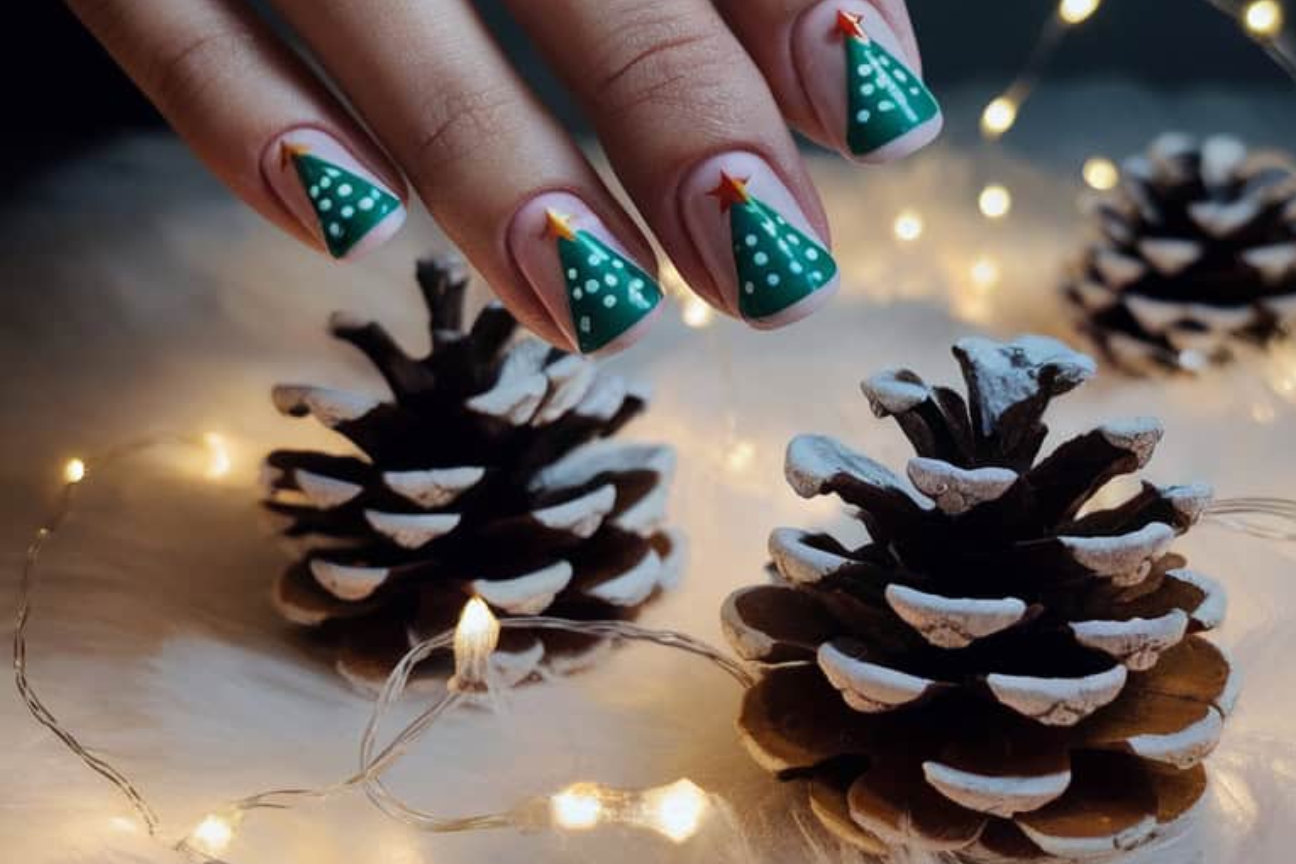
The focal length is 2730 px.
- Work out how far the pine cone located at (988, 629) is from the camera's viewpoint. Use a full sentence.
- The camera sees the pine cone located at (988, 629) at a depth of 28.3 cm.
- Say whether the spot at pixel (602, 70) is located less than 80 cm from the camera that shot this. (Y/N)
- Y.
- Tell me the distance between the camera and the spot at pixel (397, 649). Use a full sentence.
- The spot at pixel (397, 649) appears at a camera distance of 33.3 cm.
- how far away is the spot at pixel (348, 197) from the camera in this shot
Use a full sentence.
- The image puts the spot at pixel (348, 197) at a depth of 32.7 cm.
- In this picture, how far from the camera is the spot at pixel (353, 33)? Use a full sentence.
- The estimated depth of the spot at pixel (353, 33) from the camera is 33.3 cm.
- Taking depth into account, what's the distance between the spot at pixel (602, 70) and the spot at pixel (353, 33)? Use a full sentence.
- Between the spot at pixel (602, 70) and the spot at pixel (353, 33), the distance is 3.2 cm.
